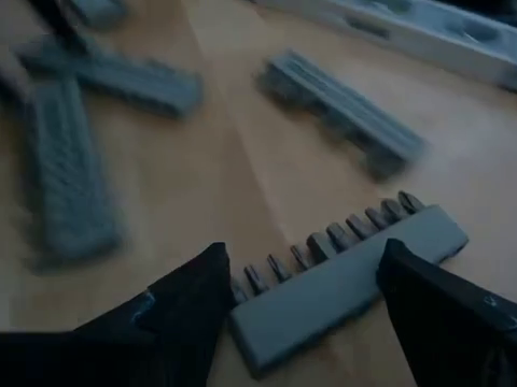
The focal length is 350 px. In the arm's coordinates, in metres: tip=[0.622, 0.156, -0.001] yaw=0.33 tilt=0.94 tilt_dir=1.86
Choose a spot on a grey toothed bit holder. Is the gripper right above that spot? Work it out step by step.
Grey toothed bit holder: at (347, 273)
Spot straight below the gripper: (301, 265)
Offset right in the image: about 0.013 m
Offset up in the image: about -0.005 m
Image right, in the arm's axes = (cos(yaw), sin(yaw)) = (cos(0.33), sin(0.33)) = (0.946, 0.324)
Image up, in the arm's axes = (-sin(yaw), cos(yaw)) = (-0.324, 0.946)
Move = offset right * image right + offset up * image up = 0.013 * (0.946, 0.324) + (-0.005) * (-0.324, 0.946) = (0.014, -0.001) m
Goal = tip + move = (0.622, 0.156) + (0.014, -0.001) = (0.636, 0.155) m
Length of the move = sqrt(0.014^2 + (-0.001)^2) = 0.014 m
Lined up (within 0.02 m)? 0.014 < 0.02, so yes
